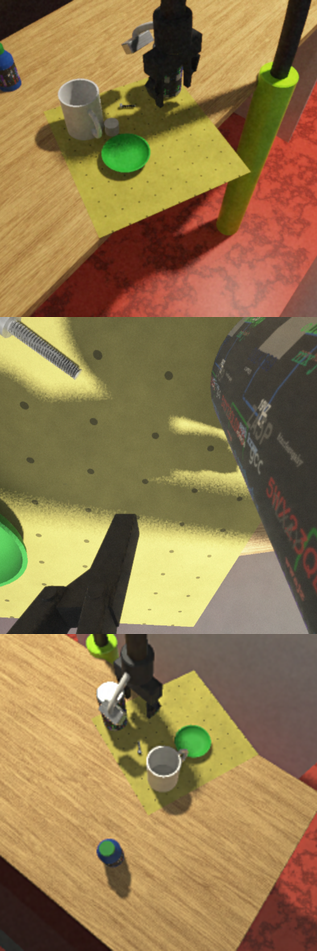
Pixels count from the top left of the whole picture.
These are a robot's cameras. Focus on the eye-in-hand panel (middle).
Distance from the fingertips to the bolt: 10.8 centimeters.
